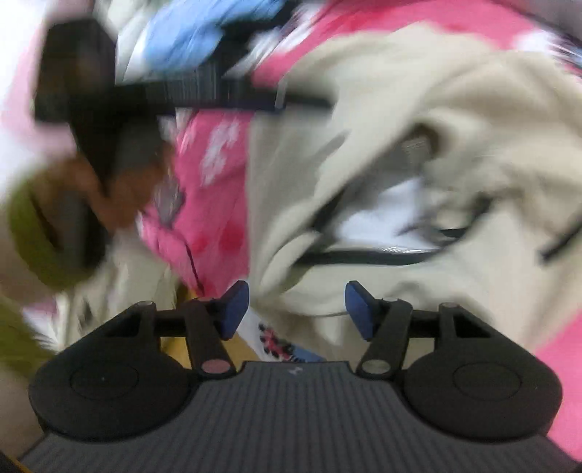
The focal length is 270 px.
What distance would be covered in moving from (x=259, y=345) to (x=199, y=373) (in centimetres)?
25.6

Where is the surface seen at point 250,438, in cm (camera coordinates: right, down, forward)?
(-0.8, 3.7, 3.8)

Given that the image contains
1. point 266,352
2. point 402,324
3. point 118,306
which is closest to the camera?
point 402,324

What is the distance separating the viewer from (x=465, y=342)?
0.06 meters

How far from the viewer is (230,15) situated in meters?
0.41

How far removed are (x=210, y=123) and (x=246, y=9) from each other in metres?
0.27

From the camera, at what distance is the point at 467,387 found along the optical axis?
0.150ft

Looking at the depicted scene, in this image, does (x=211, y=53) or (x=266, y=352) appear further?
(x=211, y=53)

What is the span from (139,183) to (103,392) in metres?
0.13

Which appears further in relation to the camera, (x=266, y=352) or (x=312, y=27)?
(x=312, y=27)

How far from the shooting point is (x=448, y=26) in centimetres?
26.7

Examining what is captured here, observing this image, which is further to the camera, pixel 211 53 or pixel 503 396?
pixel 211 53

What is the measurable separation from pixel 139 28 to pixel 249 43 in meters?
0.67

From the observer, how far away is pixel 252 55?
0.46m

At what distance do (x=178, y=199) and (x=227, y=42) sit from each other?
325mm

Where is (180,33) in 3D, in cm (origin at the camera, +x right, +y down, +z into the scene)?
(-23.4, -40.3, 40.7)

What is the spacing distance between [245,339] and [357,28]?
0.50m

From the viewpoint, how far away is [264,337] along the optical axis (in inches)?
11.41

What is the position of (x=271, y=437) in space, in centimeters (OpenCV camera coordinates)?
(-0.4, 3.6, 3.9)

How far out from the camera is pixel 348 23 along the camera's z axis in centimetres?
36.9

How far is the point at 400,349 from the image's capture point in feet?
0.21

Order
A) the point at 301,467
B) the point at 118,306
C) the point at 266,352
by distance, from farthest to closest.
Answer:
the point at 118,306, the point at 266,352, the point at 301,467

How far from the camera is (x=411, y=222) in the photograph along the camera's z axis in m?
0.21
